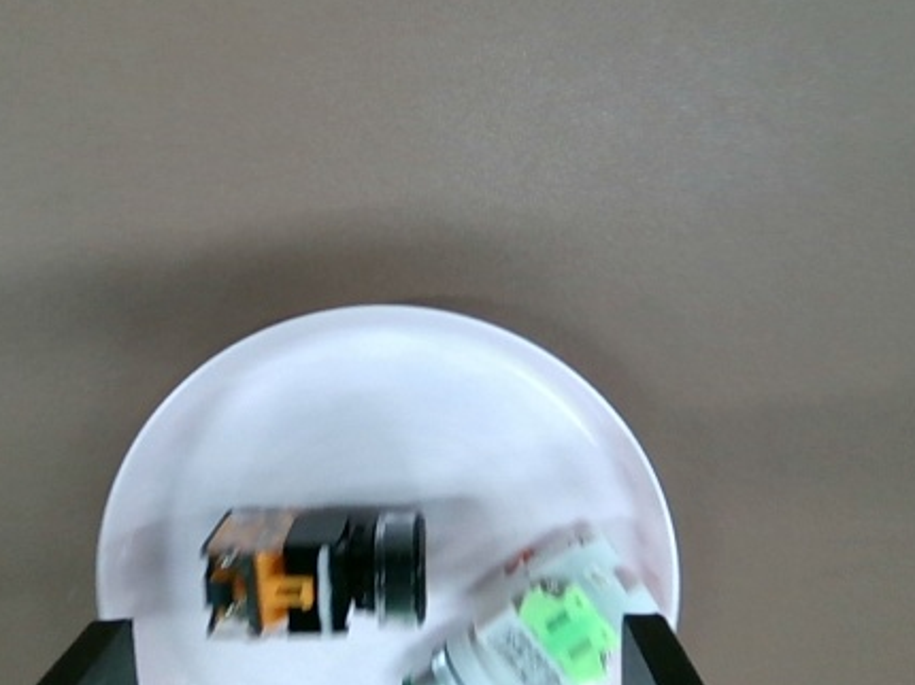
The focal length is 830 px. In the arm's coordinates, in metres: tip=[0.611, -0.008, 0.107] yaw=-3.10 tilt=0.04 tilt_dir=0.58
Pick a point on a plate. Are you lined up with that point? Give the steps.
Plate: at (435, 411)
Going straight down, the gripper lands at: (408, 467)
Gap right in the picture ≈ 0.009 m
Gap up in the picture ≈ 0.020 m
Picture right, in the arm's axes = (cos(yaw), sin(yaw)) = (cos(-3.10), sin(-3.10)) = (-0.999, -0.042)
Picture up, in the arm's axes = (-sin(yaw), cos(yaw)) = (0.042, -0.999)
Move = gap right × picture right + gap up × picture up = 0.009 × (-0.999, -0.042) + 0.020 × (0.042, -0.999) = (-0.008, -0.020) m
New position = tip + move = (0.611, -0.008) + (-0.008, -0.020) = (0.603, -0.028) m
Length of the move = √((-0.008)² + (-0.020)²) = 0.022 m
Lined up (within 0.02 m)? 0.022 ≥ 0.02, so no
